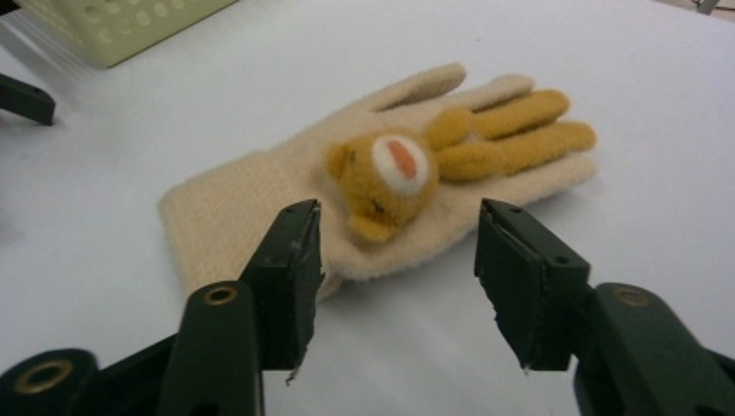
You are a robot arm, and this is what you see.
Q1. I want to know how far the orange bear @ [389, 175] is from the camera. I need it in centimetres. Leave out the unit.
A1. 13.8

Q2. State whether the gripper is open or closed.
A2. The gripper is open.

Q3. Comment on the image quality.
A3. The image is somewhat soft and grainy, but the main objects are easy to make out.

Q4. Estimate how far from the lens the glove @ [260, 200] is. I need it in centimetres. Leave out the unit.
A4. 15.3

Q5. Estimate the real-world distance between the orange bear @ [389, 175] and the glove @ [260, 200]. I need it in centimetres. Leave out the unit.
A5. 5.4

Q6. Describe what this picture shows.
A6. A cream knitted glove with a yellow-brown bear decoration lies on a white surface between the dark jaws of a gripper, with part of a pale green basket behind it.

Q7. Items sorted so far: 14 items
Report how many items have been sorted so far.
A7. 14 items have been sorted so far.

